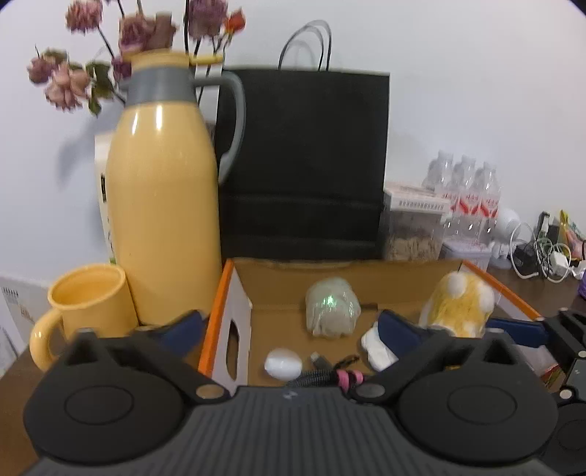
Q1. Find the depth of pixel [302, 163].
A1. ~38.0 centimeters

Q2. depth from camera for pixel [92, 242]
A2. ~52.7 centimeters

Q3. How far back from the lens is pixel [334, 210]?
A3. ~39.7 centimeters

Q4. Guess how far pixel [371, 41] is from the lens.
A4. ~39.7 centimeters

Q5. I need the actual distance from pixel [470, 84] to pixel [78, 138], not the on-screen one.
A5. ~87.1 centimeters

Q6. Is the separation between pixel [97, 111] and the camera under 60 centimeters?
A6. yes

